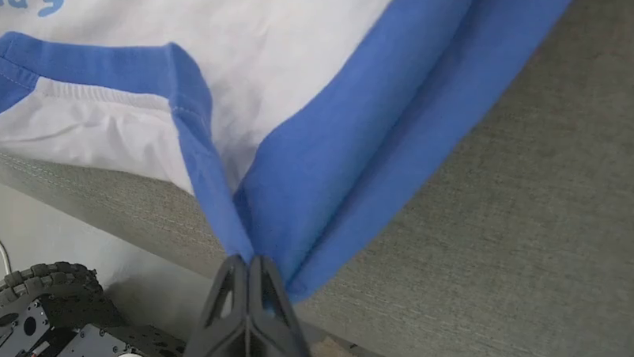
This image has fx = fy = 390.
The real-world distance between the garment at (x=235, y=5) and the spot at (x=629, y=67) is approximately 14.6 centimetres.
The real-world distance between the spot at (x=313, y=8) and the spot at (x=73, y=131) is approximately 12.2 centimetres.
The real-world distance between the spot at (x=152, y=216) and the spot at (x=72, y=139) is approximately 6.2 centimetres.
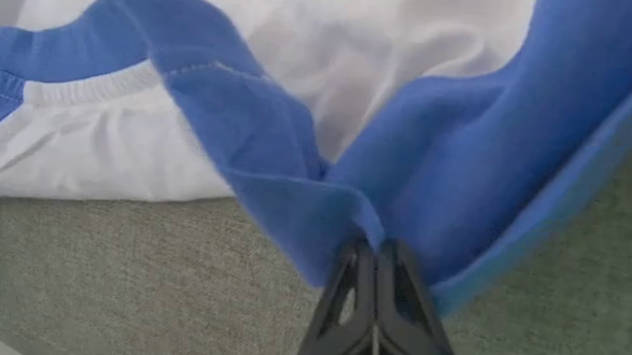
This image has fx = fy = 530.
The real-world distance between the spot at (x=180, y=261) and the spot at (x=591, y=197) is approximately 11.4 centimetres.
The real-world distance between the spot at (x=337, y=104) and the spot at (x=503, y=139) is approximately 5.0 centimetres.
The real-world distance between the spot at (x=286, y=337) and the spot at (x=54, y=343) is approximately 10.7 centimetres.
